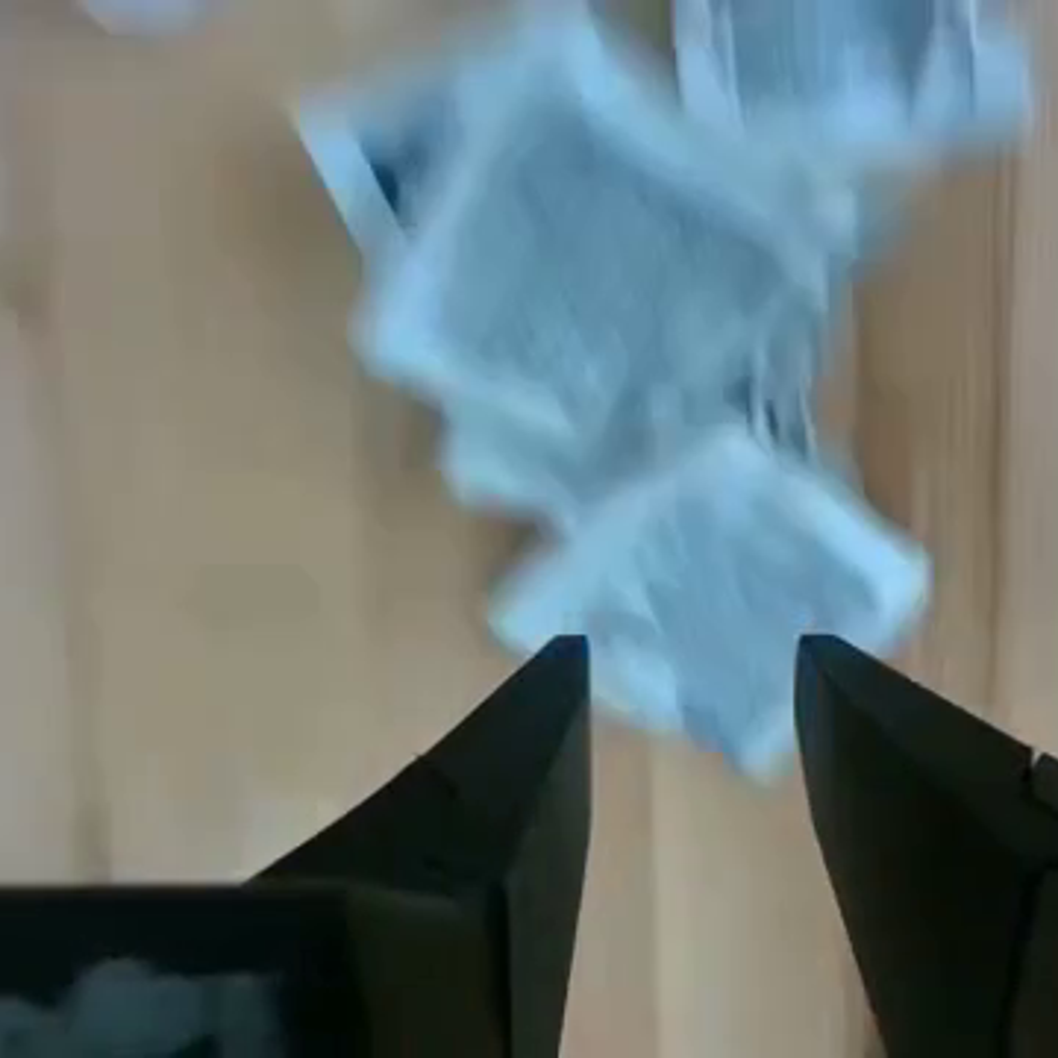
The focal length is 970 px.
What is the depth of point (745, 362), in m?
0.137
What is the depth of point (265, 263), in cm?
13.9
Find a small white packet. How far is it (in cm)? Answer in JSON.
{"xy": [730, 556], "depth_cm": 14.6}
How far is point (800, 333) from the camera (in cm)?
13.7
